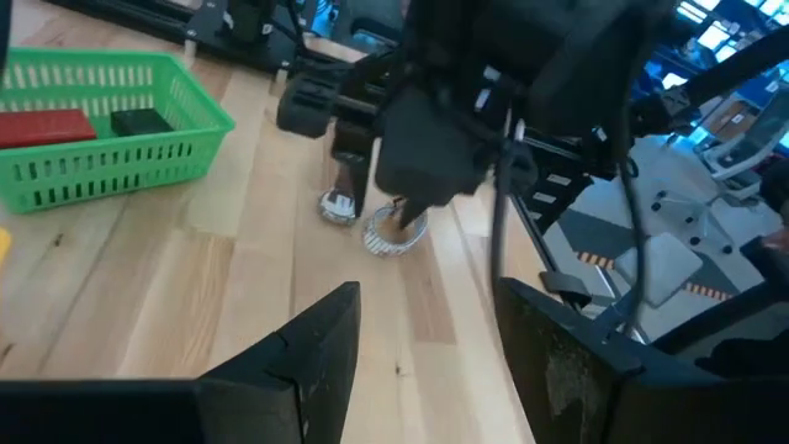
Move the end effector until it points at the red rectangle — how far in each direction, sideways and vertical? Use m. Roughly is fine.
0.27 left / 0.03 up
How far is the green plastic slatted basket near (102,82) from where the fingertips are? Use m. Roughly is fine.
0.35
remaining TCP advance to the red rectangle? Use m. Roughly is fine.
0.18
